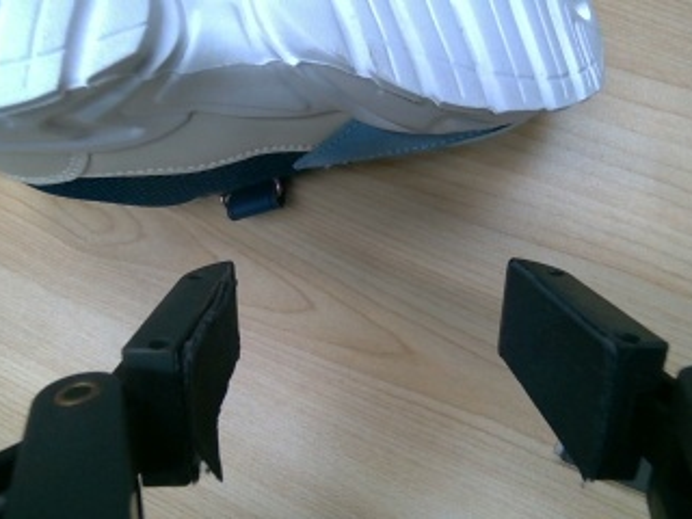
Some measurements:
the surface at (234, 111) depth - 12.0 centimetres
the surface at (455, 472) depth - 16.7 centimetres
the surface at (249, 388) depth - 17.8 centimetres
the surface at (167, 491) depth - 17.5 centimetres
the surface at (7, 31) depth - 8.2 centimetres
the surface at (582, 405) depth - 7.8 centimetres
